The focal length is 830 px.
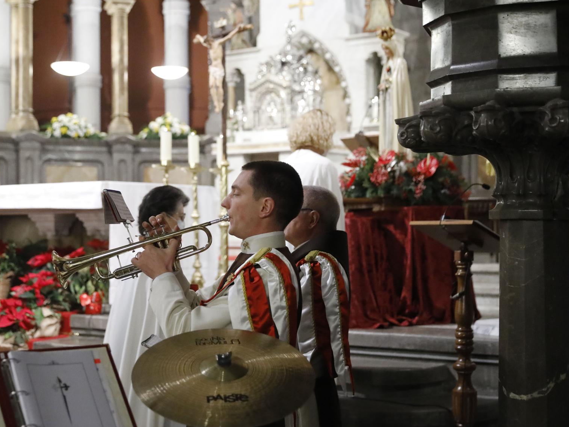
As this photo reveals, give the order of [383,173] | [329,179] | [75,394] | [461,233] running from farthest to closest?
[383,173]
[329,179]
[461,233]
[75,394]

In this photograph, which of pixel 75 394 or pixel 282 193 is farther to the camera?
pixel 282 193

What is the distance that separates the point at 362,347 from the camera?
5280 mm

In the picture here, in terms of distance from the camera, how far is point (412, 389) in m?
4.80

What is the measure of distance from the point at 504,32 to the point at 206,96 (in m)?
12.4

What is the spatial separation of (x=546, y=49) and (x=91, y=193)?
13.3 ft

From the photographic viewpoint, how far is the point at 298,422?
2742 mm

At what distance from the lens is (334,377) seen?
2.98 meters

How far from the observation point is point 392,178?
19.6ft

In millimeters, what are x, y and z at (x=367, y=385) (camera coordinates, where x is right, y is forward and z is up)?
(475, 4777, -980)

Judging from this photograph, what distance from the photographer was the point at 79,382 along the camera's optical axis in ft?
5.63

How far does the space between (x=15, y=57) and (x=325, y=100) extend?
4659mm

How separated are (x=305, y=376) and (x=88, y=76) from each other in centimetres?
1226

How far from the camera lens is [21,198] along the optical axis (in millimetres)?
5945

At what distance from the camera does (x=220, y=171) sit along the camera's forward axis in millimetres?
6481

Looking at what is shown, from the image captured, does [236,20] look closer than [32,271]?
No

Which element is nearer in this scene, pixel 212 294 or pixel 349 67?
pixel 212 294

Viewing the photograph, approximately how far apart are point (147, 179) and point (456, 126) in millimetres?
11053

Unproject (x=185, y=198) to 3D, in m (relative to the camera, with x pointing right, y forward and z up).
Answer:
(-0.43, 3.60, 0.07)

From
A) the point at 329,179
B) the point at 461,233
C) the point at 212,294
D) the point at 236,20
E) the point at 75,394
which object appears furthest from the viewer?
the point at 236,20

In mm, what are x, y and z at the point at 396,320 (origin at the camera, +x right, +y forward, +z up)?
(762, 5726, -733)

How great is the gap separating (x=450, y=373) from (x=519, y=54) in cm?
321

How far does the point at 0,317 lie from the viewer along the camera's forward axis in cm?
554
